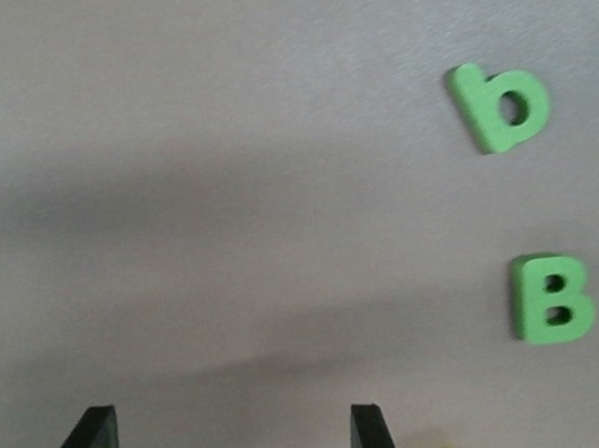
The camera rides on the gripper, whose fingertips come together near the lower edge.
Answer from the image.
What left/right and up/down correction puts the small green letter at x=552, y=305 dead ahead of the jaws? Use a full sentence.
You point straight at the small green letter at x=552, y=305 after moving 0.11 m right and 0.02 m up.
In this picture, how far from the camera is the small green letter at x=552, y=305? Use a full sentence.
The camera is separated from the small green letter at x=552, y=305 by 0.21 m.
